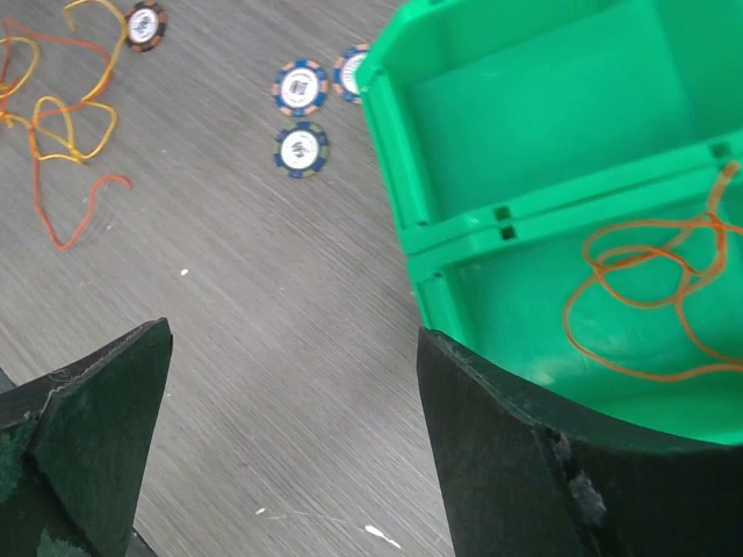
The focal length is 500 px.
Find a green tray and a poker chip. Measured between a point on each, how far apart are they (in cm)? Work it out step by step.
Green tray: pixel (546, 103), depth: about 30.0 cm
Poker chip: pixel (300, 89), depth: about 35.3 cm
Difference in the image plane: about 15.1 cm
Depth difference = 35.3 - 30.0 = 5.3 cm
Straight-line distance = sqrt(difference in the image plane^2 + depth difference^2) = sqrt(15.1^2 + 5.3^2) = 16.0 cm
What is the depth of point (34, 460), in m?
0.075
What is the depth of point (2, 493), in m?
0.067
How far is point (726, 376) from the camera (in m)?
0.267
